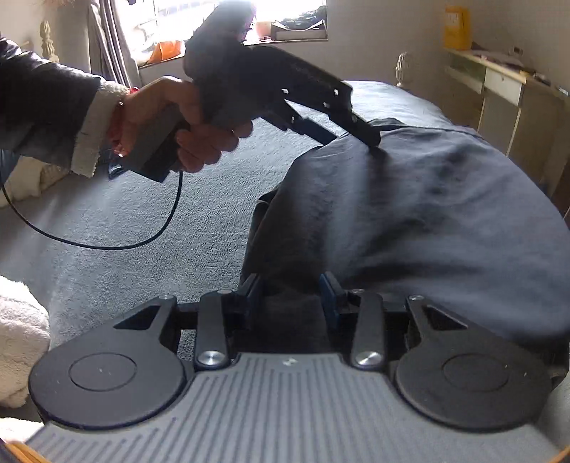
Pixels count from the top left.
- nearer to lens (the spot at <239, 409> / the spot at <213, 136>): the spot at <239, 409>
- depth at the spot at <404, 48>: 127.3 centimetres
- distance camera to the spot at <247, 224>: 30.1 centimetres
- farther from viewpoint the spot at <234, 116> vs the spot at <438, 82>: the spot at <438, 82>
